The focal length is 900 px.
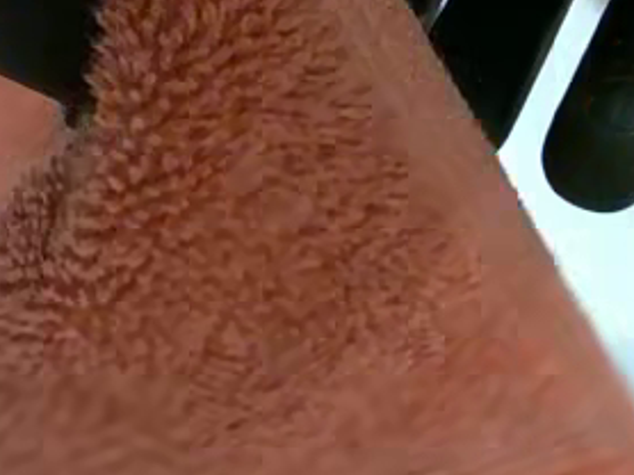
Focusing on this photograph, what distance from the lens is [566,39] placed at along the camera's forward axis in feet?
1.946

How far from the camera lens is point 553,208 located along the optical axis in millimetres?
480

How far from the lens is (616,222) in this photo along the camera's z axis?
20.23 inches

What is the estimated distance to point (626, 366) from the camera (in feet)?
1.484
